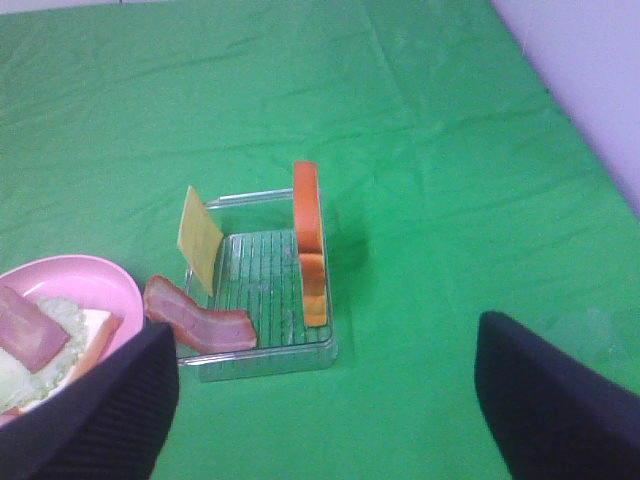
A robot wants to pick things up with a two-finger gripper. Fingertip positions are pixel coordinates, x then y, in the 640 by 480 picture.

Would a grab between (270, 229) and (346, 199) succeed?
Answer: Yes

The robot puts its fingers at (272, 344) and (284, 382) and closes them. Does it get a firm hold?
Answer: Yes

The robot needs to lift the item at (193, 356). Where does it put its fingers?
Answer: [[142, 315], [247, 278]]

